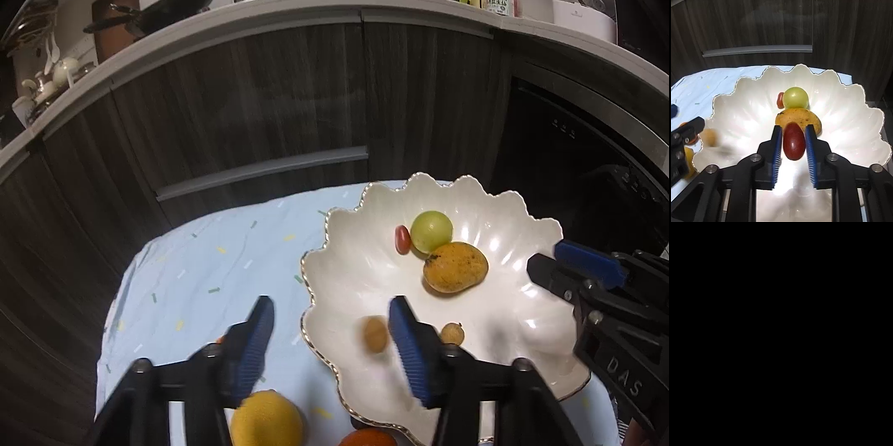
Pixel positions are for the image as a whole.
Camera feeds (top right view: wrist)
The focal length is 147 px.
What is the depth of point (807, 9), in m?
0.51
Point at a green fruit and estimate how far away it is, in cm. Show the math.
Pixel: (796, 97)
Edge pixels: (782, 97), (808, 98)
Apparent size = √((808 − 782)² + (98 − 97)²) = 26 px
Real size ≈ 4.9 cm
Depth = focal length × real size ÷ apparent size = 147 × 4.9 ÷ 26 = 27.7 cm
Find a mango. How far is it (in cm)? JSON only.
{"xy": [815, 119], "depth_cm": 23.6}
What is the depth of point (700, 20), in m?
0.55
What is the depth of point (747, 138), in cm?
25.0
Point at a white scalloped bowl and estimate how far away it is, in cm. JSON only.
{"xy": [748, 117], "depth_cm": 27.4}
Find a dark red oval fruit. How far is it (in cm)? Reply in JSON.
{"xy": [794, 141], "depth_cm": 10.8}
